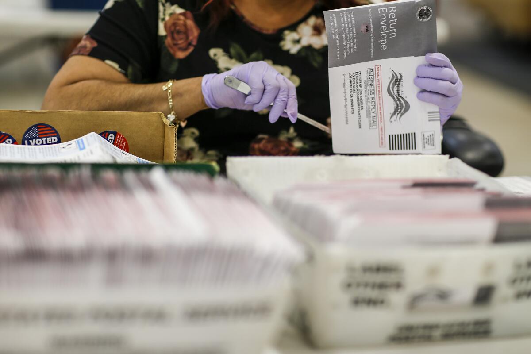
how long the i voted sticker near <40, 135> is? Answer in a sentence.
That's around 0.05 meters.
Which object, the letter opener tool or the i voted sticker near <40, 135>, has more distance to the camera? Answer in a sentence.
That's the letter opener tool.
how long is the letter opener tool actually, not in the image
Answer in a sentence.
It's about 0.18 meters long.
